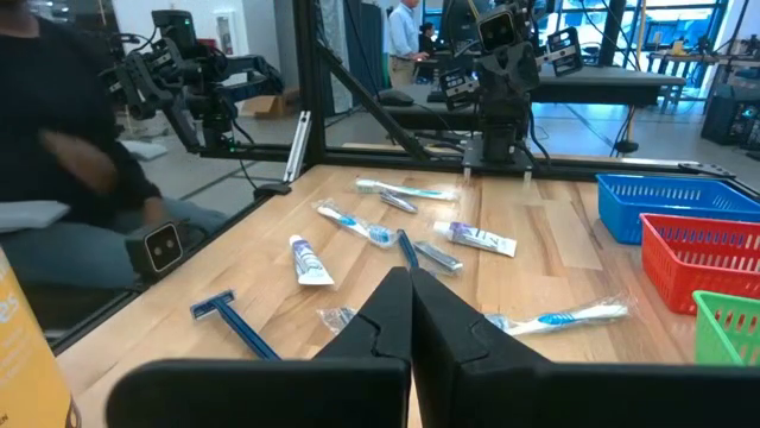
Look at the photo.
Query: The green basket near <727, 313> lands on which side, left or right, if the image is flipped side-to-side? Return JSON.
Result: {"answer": "left"}
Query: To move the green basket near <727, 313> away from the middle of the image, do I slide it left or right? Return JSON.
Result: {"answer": "right"}
